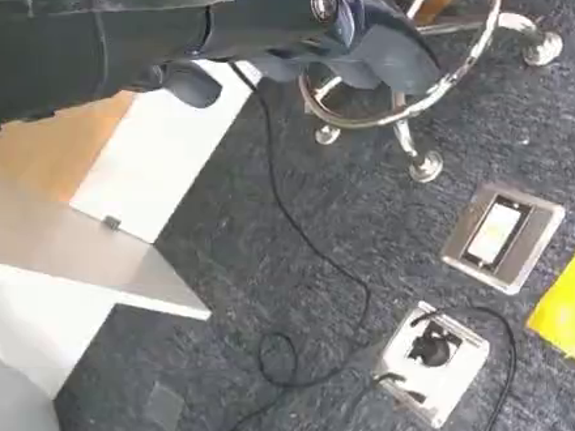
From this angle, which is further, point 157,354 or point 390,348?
point 157,354

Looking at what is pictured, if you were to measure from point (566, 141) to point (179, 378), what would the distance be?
2.259 ft

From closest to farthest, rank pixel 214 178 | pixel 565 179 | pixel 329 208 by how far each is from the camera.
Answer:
pixel 565 179 < pixel 329 208 < pixel 214 178

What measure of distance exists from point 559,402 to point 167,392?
0.63 meters

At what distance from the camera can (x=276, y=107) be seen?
3.542ft

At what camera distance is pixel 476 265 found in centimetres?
68.3

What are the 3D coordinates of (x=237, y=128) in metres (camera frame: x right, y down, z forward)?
(-0.101, -0.172, 1.133)

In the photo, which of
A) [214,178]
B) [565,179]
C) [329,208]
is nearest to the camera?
[565,179]

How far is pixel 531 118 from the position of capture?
2.360 ft

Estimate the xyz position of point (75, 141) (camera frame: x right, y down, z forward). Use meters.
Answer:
(-0.378, -0.130, 1.004)

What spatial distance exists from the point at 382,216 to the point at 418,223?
64mm

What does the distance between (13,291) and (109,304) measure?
0.19m

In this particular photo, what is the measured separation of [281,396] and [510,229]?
38.7 centimetres

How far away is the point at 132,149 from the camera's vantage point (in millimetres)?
1066

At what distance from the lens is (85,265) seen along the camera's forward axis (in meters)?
0.78

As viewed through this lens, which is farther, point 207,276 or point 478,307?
point 207,276

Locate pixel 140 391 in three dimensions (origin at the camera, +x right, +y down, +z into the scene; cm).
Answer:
(-26.4, 31.7, 98.9)

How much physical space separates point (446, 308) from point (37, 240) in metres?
0.55

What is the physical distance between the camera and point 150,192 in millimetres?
1115

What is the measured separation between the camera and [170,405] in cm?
92.4

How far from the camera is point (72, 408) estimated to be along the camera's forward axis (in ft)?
3.58

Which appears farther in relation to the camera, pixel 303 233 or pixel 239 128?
pixel 239 128

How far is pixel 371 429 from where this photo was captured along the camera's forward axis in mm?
682
